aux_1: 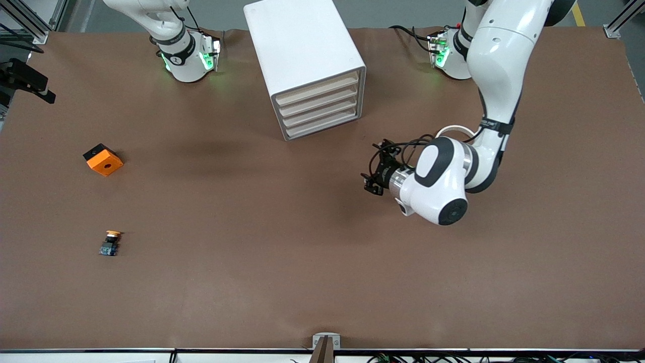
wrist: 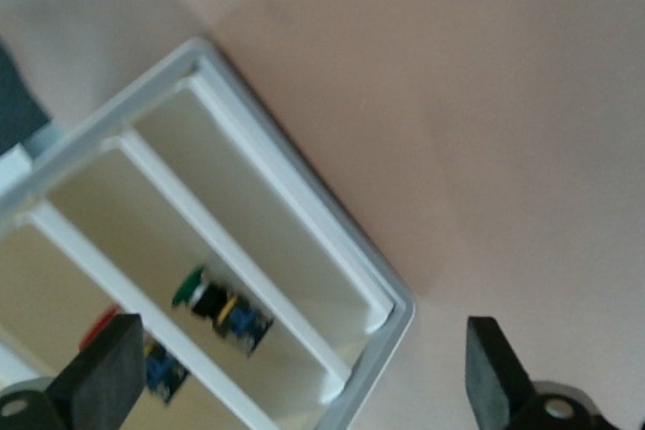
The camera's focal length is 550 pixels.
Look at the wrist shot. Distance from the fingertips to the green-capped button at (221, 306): 29.5 centimeters.
